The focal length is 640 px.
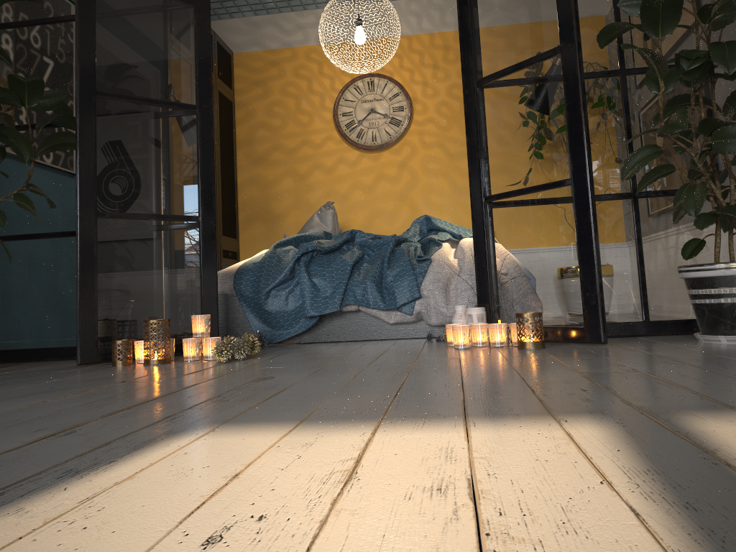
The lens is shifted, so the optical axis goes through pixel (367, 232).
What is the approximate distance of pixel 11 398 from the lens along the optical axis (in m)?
1.77

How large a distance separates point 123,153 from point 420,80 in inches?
136

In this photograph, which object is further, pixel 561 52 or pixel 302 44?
pixel 302 44

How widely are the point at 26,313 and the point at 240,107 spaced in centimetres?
325

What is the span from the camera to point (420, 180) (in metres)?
5.72

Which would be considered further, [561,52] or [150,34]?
[150,34]

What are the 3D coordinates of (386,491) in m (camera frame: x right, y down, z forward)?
(0.02, 0.31, 0.75)

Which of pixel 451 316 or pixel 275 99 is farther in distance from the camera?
pixel 275 99

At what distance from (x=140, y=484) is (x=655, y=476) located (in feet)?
2.13

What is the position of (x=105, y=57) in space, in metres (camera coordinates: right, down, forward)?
(-1.20, -0.80, 2.91)

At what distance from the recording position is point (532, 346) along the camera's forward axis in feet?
8.09

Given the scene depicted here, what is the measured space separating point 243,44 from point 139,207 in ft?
11.7

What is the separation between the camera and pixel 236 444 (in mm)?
1049

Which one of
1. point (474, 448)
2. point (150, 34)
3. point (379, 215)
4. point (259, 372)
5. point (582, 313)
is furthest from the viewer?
point (379, 215)

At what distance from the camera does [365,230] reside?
18.9 ft

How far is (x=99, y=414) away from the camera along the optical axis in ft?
4.66

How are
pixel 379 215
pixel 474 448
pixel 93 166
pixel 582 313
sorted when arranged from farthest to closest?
pixel 379 215 > pixel 93 166 > pixel 582 313 > pixel 474 448

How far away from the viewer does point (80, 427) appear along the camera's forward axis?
4.23ft

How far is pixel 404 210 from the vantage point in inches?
225

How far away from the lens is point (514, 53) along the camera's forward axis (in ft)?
9.29

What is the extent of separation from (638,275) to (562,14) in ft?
3.92

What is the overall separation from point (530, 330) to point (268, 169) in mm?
3905

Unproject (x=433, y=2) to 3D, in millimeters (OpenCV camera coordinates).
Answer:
(600, -2123, 5869)
